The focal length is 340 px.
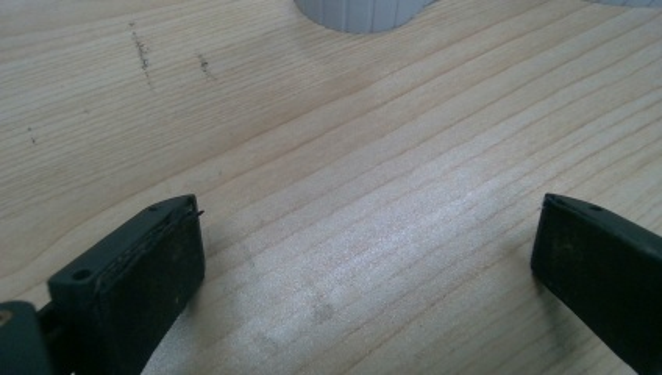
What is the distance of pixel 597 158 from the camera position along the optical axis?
111mm

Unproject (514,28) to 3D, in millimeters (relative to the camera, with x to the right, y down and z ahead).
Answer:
(76, -66, 139)

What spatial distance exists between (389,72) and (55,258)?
12.6 centimetres

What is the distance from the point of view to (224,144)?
0.379 feet

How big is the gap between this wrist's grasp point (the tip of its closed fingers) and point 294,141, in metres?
0.03

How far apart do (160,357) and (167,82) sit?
9.6 centimetres

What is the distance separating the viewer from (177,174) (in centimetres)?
11.1

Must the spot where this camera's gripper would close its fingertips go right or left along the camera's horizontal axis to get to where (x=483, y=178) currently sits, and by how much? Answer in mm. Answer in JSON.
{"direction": "right", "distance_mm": 39}

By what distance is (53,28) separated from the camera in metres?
0.14

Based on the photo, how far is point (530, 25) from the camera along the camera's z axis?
0.14 meters

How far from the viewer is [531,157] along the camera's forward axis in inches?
4.40

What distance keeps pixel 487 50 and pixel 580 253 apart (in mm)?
93

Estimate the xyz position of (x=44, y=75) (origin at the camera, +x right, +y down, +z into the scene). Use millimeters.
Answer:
(-112, -44, 131)

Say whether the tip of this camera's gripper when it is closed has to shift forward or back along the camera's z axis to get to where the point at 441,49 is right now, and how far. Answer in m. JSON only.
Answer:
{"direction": "forward", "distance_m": 0.021}

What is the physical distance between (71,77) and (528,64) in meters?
0.18

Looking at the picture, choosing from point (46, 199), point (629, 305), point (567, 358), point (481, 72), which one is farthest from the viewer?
point (481, 72)

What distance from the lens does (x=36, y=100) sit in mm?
125

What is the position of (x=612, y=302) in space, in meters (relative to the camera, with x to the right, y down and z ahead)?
(0.054, 0.022, 0.065)

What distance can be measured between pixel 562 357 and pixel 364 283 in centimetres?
5.3

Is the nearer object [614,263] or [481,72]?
[614,263]

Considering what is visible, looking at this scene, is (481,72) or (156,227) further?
(481,72)

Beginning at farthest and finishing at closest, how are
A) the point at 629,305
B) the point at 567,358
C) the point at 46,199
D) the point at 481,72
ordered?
the point at 481,72
the point at 46,199
the point at 567,358
the point at 629,305

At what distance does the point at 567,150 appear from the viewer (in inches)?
4.44

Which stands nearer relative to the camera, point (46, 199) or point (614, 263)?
point (614, 263)

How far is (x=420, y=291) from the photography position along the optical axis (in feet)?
0.30

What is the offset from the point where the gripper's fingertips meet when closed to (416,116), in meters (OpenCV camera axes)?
(0.020, -0.033, 0.006)
